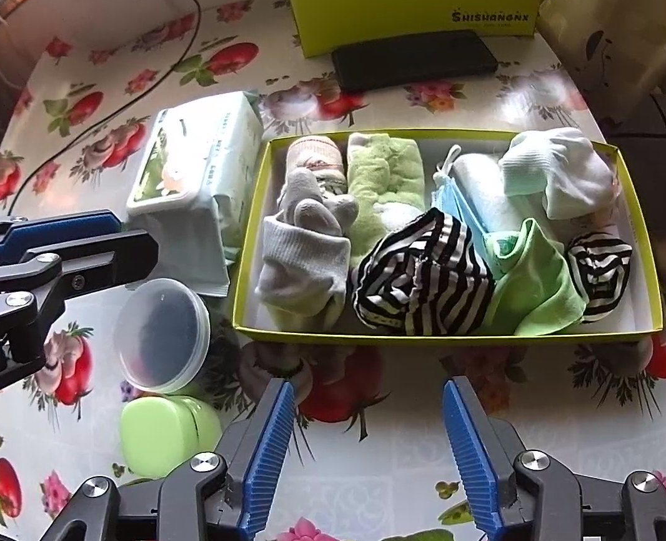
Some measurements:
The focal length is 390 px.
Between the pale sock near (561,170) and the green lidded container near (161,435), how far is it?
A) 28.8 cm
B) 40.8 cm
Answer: A
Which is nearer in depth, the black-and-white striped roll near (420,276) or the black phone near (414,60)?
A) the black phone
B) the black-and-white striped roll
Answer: B
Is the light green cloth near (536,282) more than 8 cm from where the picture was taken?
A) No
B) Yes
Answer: B
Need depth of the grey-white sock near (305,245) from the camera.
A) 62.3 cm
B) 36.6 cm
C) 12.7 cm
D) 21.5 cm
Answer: D
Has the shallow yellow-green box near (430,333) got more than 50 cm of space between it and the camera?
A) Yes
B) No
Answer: B
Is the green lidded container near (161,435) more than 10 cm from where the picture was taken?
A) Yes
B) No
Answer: A
